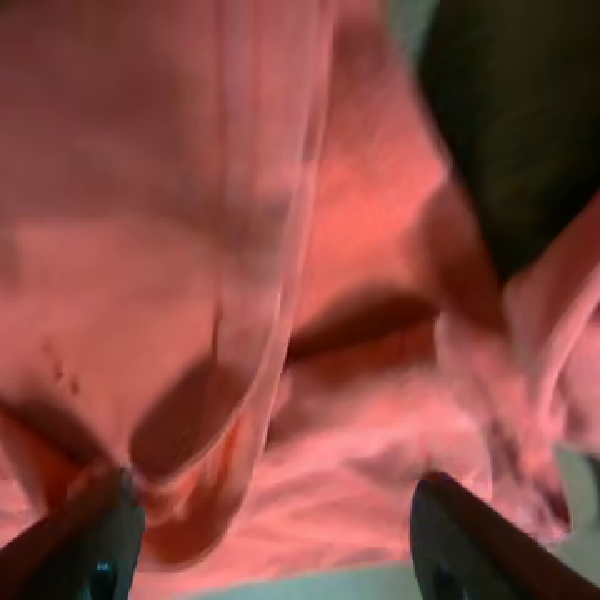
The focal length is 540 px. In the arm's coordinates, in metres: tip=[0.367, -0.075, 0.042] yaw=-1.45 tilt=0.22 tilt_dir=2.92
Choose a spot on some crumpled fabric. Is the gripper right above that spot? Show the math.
Crumpled fabric: at (80, 250)
Spot straight below the gripper: (289, 335)
Gap right in the picture: about -0.047 m
Gap up in the picture: about 0.021 m
Picture right, in the arm's axes = (cos(yaw), sin(yaw)) = (cos(-1.45), sin(-1.45)) = (0.121, -0.993)
Picture up, in the arm's axes = (-sin(yaw), cos(yaw)) = (0.993, 0.121)
Move = gap right * picture right + gap up * picture up = -0.047 * (0.121, -0.993) + 0.021 * (0.993, 0.121) = (0.015, 0.049) m
Goal = tip + move = (0.367, -0.075) + (0.015, 0.049) = (0.382, -0.026) m
Length of the move = sqrt(0.015^2 + 0.049^2) = 0.051 m
Lined up (within 0.02 m)? 0.051 >= 0.02, so no
